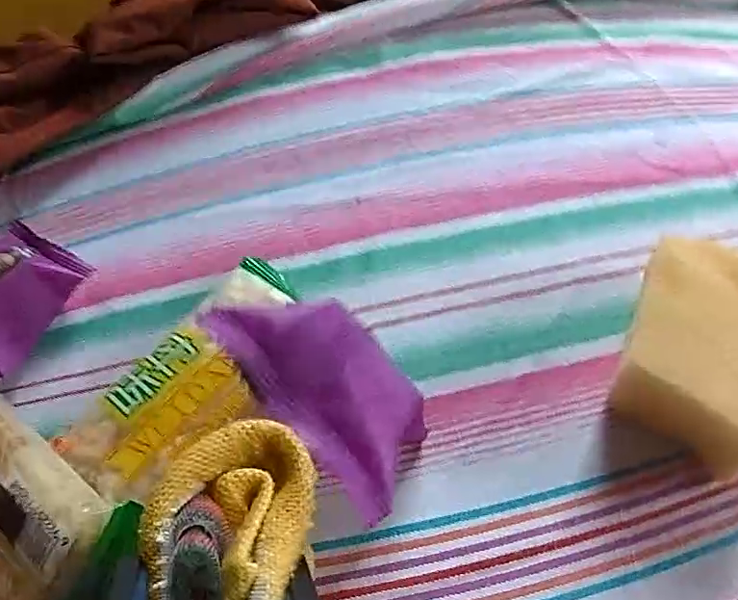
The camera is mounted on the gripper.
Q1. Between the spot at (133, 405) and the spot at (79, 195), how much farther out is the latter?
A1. 98 millimetres

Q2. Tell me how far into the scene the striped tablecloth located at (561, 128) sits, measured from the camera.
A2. 260 millimetres

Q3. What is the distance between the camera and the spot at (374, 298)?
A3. 208 millimetres

